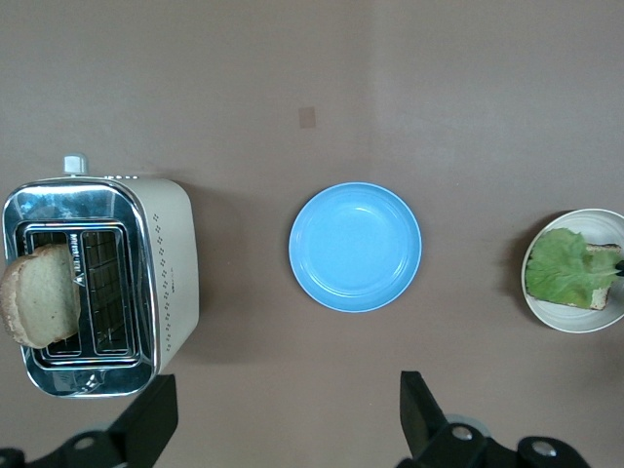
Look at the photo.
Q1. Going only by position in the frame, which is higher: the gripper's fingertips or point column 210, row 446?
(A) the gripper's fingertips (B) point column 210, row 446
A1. (A) the gripper's fingertips

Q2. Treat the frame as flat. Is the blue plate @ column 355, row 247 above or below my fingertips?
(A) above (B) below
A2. (A) above

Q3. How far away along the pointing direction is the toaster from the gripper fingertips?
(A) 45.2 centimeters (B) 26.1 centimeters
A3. (B) 26.1 centimeters

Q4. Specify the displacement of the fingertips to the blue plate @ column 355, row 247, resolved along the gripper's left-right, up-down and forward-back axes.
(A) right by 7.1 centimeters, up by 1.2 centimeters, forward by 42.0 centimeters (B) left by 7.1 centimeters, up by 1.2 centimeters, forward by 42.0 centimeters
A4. (A) right by 7.1 centimeters, up by 1.2 centimeters, forward by 42.0 centimeters

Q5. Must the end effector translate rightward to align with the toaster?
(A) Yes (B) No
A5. (B) No

